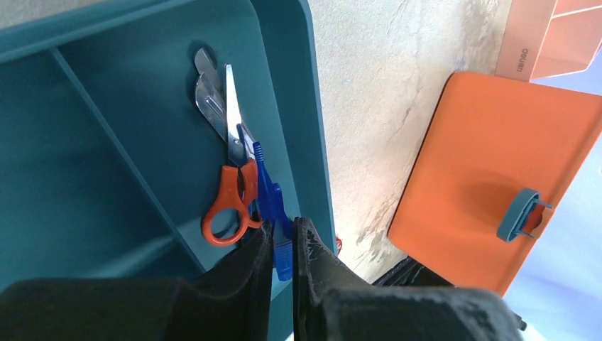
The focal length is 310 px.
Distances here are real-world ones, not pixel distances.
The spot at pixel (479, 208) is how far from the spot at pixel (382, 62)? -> My estimate is 17.4 centimeters.
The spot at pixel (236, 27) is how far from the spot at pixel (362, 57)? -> My estimate is 9.5 centimeters.
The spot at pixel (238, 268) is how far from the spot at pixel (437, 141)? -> My estimate is 27.7 centimeters.
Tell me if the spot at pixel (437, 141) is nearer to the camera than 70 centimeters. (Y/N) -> Y.
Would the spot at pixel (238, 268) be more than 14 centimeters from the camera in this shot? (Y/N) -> N.
